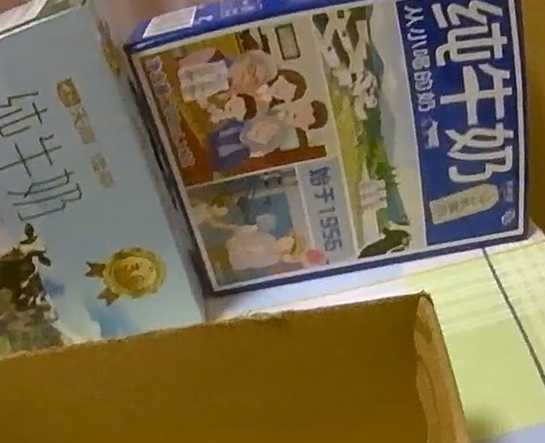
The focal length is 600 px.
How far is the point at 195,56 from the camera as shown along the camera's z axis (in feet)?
1.336

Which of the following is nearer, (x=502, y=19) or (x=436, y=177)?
(x=502, y=19)

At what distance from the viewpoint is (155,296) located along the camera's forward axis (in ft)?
1.504

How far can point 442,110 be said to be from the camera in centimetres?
43.4

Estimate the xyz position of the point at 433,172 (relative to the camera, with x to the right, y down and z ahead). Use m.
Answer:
(0.125, -0.041, 0.461)

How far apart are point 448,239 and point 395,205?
0.058 metres

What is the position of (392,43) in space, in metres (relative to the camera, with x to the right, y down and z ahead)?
(0.084, -0.125, 0.408)

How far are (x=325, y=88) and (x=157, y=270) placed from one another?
182 millimetres

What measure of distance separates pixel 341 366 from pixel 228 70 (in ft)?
0.727

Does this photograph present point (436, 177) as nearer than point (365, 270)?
Yes

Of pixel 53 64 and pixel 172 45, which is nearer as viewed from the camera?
pixel 53 64

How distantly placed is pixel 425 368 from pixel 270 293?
0.812ft

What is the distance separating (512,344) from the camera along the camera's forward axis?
0.405 m

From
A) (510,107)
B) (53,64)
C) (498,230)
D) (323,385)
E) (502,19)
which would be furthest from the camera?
(498,230)

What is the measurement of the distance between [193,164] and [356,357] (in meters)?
0.215

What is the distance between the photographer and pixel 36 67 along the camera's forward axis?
351 mm

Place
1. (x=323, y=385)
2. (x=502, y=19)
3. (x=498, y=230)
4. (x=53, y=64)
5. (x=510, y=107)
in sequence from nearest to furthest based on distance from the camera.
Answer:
1. (x=323, y=385)
2. (x=53, y=64)
3. (x=502, y=19)
4. (x=510, y=107)
5. (x=498, y=230)

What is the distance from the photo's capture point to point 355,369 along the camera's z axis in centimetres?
29.5

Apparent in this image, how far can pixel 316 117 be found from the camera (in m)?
0.435

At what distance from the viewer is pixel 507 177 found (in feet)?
1.523

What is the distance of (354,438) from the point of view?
0.327 meters

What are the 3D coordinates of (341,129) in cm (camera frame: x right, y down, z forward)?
(5.0, -6.8, 44.0)

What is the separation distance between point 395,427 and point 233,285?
0.220 m
